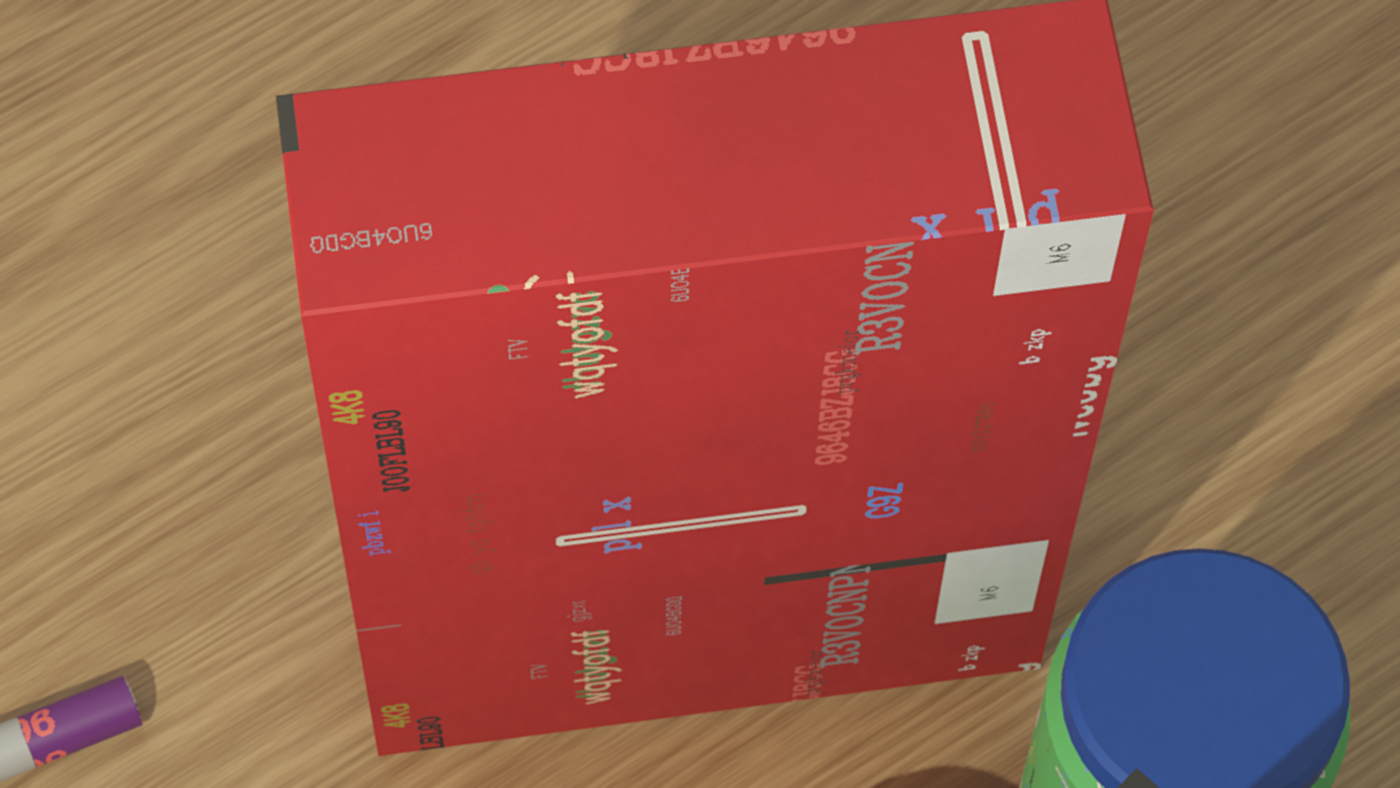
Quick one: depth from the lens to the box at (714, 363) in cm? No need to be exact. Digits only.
86
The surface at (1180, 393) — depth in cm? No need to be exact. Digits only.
110
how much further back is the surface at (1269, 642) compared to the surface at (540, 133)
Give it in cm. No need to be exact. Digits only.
13
